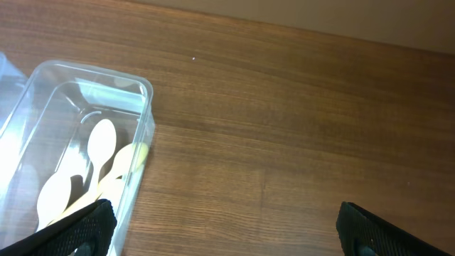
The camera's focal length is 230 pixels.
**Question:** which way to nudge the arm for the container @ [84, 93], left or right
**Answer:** left

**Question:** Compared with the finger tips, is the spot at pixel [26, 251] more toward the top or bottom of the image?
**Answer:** bottom

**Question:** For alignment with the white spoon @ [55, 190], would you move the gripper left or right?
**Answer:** left

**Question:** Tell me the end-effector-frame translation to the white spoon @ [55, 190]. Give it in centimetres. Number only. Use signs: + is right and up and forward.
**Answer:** [-21.4, -12.1, 15.5]

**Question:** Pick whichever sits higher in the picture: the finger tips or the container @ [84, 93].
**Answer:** the container @ [84, 93]

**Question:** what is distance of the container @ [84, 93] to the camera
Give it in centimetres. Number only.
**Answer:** 31.1

